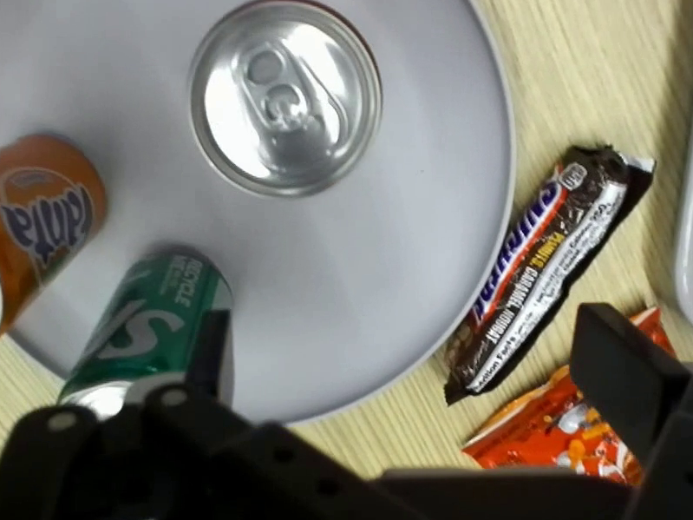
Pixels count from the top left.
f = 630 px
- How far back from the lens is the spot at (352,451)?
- ~35.7 centimeters.
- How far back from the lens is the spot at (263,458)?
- ~8.7 centimeters.
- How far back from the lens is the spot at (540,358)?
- ~33.9 centimeters.
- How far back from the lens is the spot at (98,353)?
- ~22.2 centimeters.
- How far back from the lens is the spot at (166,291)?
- ~26.0 centimeters.
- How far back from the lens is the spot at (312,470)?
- ~8.5 centimeters.
